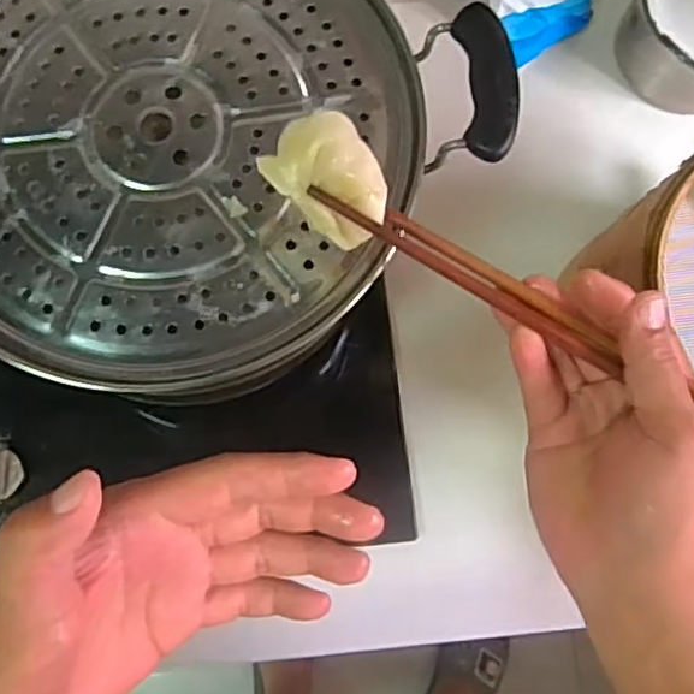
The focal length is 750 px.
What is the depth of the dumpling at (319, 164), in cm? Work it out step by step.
Endpoints: (289, 122), (382, 224)
Physical size ≈ 6.4 cm
Size in pixels = √((382 − 289)² + (224 − 122)²) = 138 px
Distance = focal length × physical size ÷ size in pixels = 750 × 6.4 ÷ 138 = 34.8 cm
